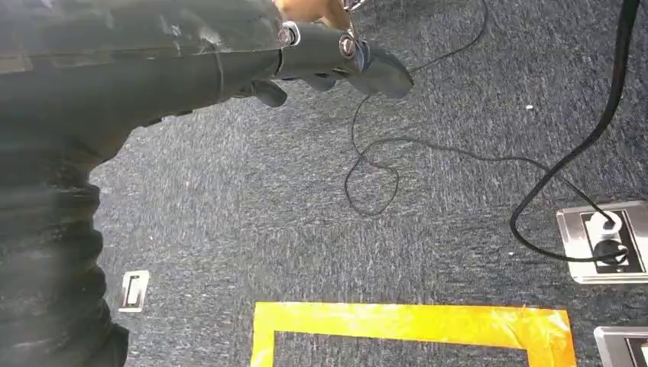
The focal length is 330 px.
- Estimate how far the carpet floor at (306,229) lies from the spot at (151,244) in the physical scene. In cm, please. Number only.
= 57.8
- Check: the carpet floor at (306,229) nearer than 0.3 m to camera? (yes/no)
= No
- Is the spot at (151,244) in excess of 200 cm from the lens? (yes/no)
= No
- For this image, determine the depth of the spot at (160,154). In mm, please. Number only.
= 1140
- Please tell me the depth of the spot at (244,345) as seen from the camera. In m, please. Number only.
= 0.738
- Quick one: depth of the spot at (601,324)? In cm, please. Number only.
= 45.0
